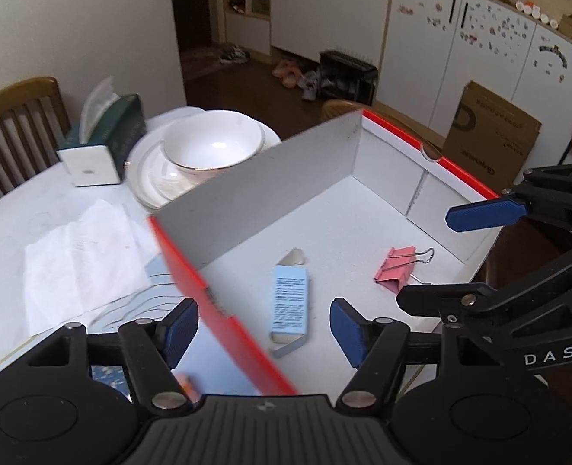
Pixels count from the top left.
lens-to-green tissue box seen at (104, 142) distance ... 36.3 centimeters
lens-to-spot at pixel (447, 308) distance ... 13.3 centimeters
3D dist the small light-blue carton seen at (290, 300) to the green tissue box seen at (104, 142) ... 30.8 centimeters
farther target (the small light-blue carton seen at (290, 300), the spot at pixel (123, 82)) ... the spot at pixel (123, 82)
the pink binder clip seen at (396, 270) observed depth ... 32.6 centimeters
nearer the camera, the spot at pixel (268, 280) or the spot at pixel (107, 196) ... the spot at pixel (268, 280)
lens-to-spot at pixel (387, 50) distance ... 163.1 centimeters
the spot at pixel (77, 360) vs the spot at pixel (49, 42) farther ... the spot at pixel (49, 42)
